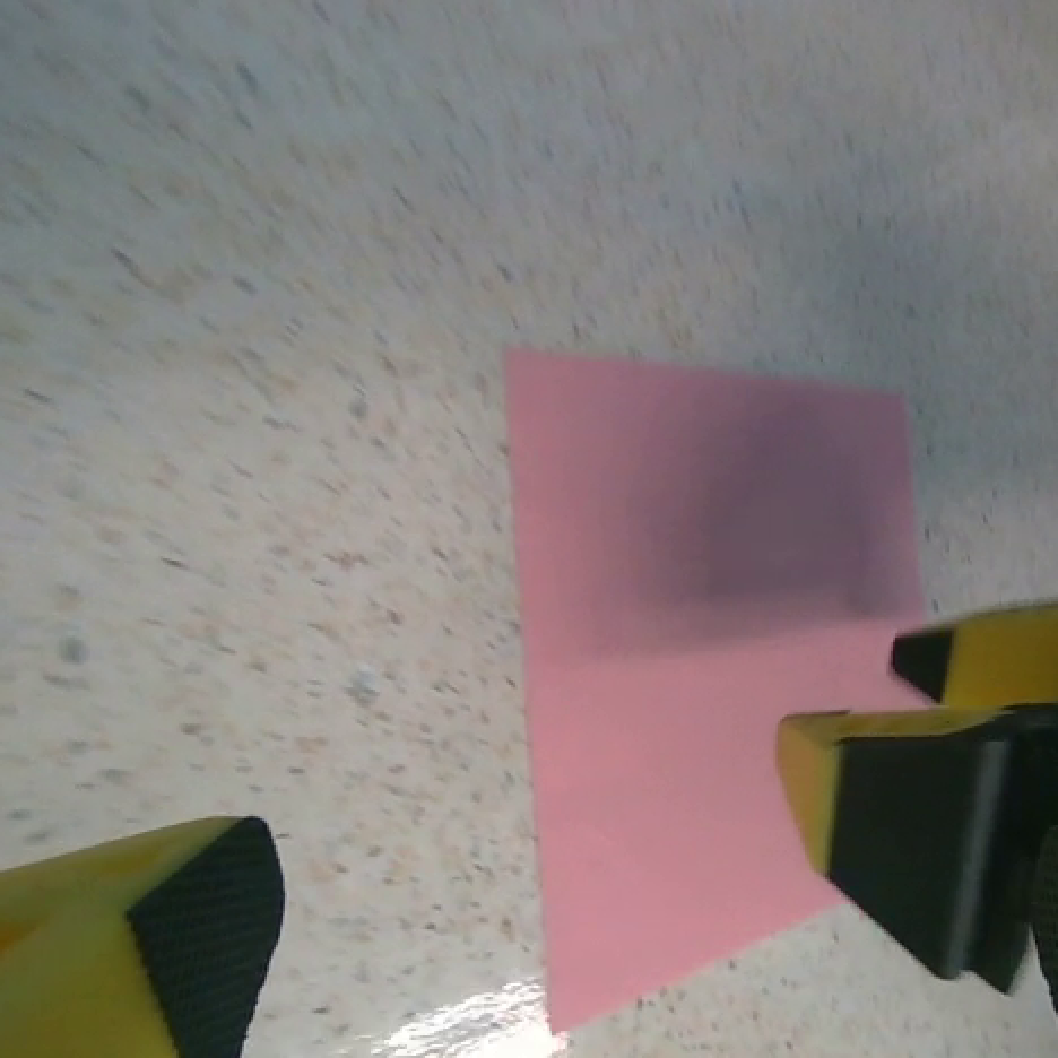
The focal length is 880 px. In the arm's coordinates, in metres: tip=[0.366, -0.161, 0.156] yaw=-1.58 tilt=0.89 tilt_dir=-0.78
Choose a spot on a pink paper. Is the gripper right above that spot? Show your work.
Pink paper: at (720, 552)
Where the gripper would land: (248, 743)
Gap right in the image ≈ 0.150 m
Gap up in the image ≈ 0.055 m
Image right, in the arm's axes = (cos(yaw), sin(yaw)) = (cos(-1.58), sin(-1.58)) = (-0.009, -1.000)
Image up, in the arm's axes = (-sin(yaw), cos(yaw)) = (1.000, -0.009)
Move = gap right · image right + gap up · image up = 0.150 · (-0.009, -1.000) + 0.055 · (1.000, -0.009) = (0.054, -0.150) m
Goal = tip + move = (0.366, -0.161) + (0.054, -0.150) = (0.420, -0.311) m
Length of the move = √(0.054² + (-0.150)²) = 0.159 m
Lined up (within 0.02 m)? 0.159 ≥ 0.02, so no
